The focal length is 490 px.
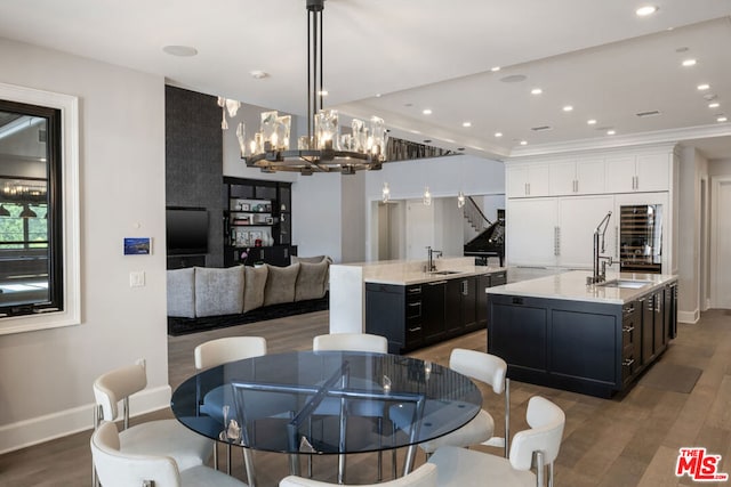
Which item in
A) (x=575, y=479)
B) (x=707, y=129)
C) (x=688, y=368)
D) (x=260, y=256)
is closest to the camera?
(x=575, y=479)

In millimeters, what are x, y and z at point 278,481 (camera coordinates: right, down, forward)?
(-493, 1347, 2777)

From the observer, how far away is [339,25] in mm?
3098

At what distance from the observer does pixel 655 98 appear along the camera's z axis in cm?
528

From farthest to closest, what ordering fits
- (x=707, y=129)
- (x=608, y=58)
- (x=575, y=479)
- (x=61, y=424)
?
1. (x=707, y=129)
2. (x=608, y=58)
3. (x=61, y=424)
4. (x=575, y=479)

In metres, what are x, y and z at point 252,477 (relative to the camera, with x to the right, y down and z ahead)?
(-0.51, 1.06, 2.22)

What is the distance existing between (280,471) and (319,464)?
0.24m

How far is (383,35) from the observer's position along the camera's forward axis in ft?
10.8

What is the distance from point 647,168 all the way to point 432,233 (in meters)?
6.02

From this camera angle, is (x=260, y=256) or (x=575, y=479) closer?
(x=575, y=479)

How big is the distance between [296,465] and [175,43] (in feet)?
9.14

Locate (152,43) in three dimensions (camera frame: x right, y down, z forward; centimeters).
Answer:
(-144, -135, 333)

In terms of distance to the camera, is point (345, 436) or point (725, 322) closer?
point (345, 436)

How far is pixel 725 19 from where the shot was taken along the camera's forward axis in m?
3.35

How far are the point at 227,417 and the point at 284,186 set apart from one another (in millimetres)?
11755

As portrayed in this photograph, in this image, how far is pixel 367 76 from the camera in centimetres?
414

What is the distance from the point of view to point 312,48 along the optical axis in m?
3.41

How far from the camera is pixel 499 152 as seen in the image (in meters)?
8.20

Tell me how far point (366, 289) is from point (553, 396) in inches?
95.4

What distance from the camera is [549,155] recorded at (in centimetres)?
816

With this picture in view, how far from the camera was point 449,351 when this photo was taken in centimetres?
575

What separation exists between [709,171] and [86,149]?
31.4 ft
